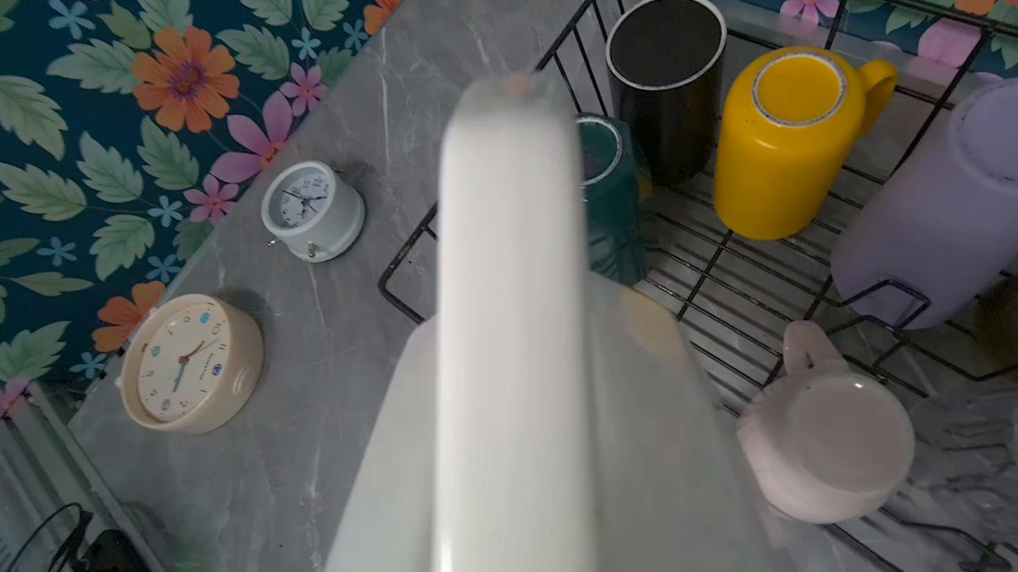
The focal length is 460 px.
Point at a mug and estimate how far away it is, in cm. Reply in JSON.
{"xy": [802, 102], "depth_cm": 27.2}
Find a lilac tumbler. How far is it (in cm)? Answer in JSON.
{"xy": [995, 171], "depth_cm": 20.5}
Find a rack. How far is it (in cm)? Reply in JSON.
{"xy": [733, 286], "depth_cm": 37.3}
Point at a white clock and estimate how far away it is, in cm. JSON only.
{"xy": [191, 369], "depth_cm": 43.7}
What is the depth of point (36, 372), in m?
0.52
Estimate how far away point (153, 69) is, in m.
0.48
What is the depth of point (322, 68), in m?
0.61
